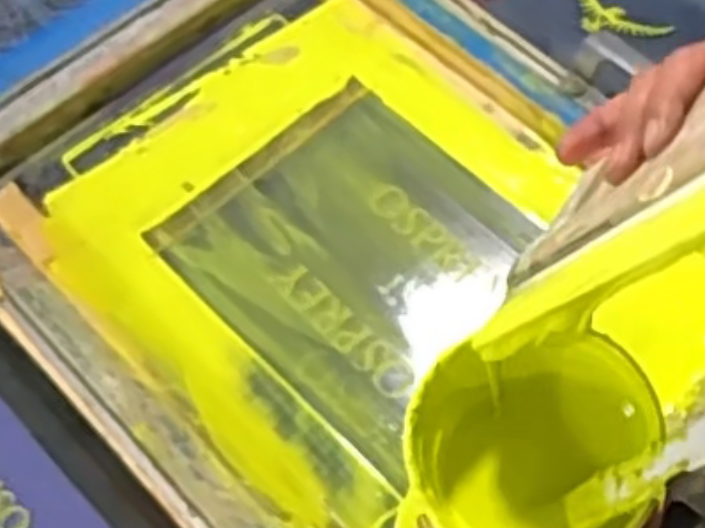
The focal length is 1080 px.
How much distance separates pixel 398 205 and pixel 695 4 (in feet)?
0.93

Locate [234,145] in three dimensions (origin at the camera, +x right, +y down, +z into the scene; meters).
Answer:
(-0.080, -0.083, 0.787)

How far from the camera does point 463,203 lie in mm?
735

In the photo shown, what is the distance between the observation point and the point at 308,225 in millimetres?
741

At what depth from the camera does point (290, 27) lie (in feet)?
2.71

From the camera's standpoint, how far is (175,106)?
811 millimetres

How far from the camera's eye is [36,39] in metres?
0.84

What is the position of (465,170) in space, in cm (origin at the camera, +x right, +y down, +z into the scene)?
(8.0, -6.5, 75.1)

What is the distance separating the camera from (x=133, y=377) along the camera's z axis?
0.69 meters

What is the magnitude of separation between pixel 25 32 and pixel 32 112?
9.3cm

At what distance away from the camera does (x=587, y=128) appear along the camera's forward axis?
18.19 inches

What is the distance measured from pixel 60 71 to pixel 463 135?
0.947 feet

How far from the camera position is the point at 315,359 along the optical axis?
69.2 cm

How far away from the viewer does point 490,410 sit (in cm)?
51.7

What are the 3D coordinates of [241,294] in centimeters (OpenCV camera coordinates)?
(-6.9, 2.0, 72.3)
